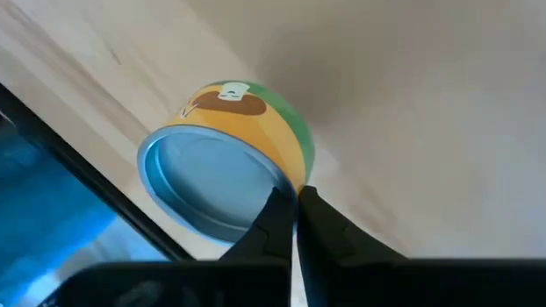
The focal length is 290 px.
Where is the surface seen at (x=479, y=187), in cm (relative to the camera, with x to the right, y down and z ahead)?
(10.2, 1.7, 14.0)

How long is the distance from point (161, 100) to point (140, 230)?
0.154 m

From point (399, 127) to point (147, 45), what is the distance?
15.1 centimetres

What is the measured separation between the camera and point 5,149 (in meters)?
0.241

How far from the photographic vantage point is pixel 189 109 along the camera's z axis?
0.100m

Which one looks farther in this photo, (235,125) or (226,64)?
(226,64)

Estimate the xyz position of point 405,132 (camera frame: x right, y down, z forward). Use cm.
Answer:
(6.5, -1.0, 14.0)

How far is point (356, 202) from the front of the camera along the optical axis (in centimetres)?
17.2

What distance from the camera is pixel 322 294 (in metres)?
0.074

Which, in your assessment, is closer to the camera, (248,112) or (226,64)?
(248,112)

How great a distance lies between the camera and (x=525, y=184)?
13.2 centimetres

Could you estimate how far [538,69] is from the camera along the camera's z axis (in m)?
0.109

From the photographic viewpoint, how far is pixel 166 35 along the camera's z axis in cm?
16.1

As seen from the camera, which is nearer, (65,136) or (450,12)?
(450,12)

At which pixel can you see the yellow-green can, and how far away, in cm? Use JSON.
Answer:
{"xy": [227, 161], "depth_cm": 11.2}

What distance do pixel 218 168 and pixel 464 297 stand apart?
3.64 inches

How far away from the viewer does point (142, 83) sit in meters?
0.186

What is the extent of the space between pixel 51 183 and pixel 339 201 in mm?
269
